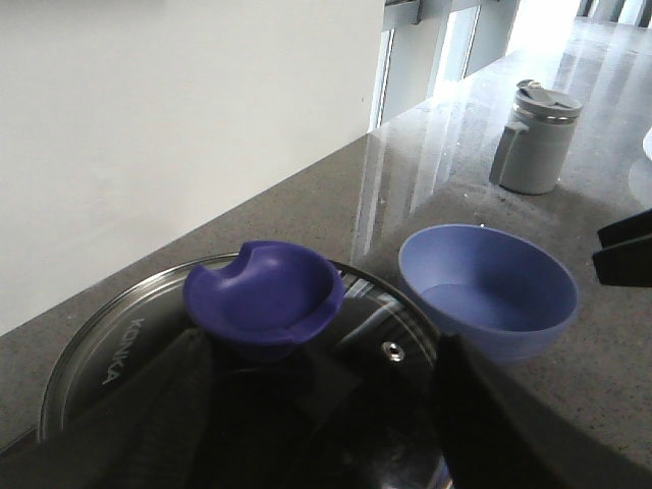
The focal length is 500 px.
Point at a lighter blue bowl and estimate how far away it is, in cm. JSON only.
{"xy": [487, 285], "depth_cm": 48.9}
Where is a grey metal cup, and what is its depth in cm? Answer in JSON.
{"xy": [540, 127], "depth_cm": 63.4}
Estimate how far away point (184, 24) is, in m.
0.446
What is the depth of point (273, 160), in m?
0.632
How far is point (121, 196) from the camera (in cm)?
45.2
